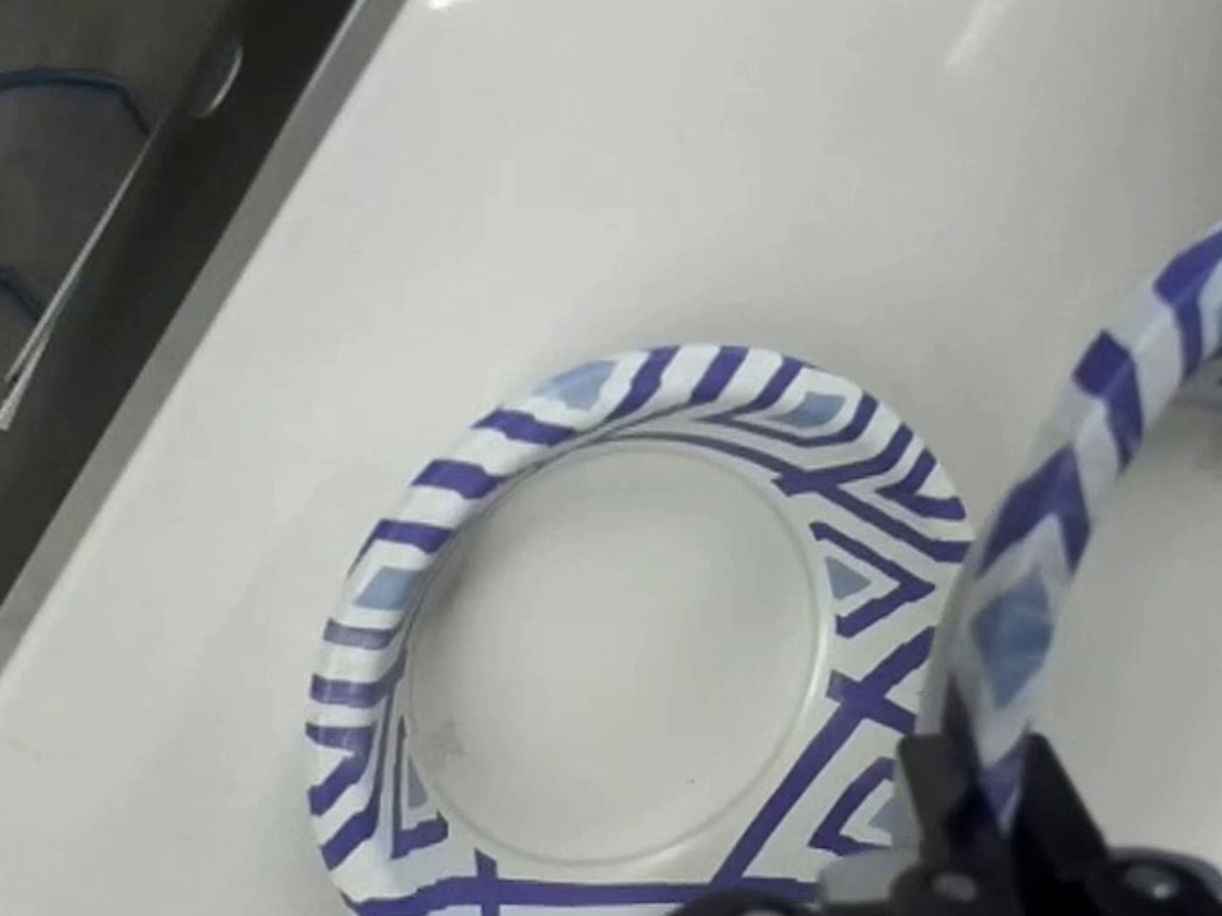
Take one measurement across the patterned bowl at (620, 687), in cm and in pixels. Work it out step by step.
True size ≈ 13.9 cm
Opposite edges: (316, 777), (964, 523)
Size in the image = √((964 − 316)² + (777 − 523)²) = 696 px
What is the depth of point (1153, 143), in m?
0.334
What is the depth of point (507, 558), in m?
0.286
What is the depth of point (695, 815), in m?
0.326
